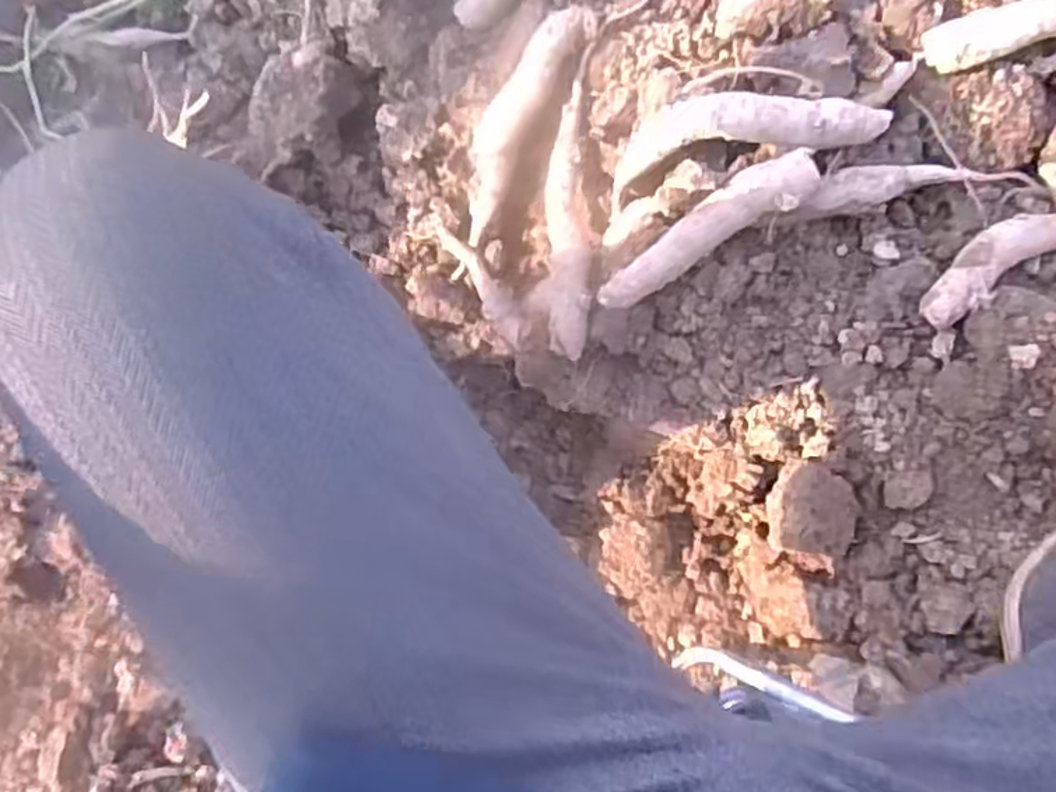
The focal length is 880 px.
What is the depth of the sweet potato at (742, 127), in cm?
66.0
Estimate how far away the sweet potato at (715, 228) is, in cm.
65.2
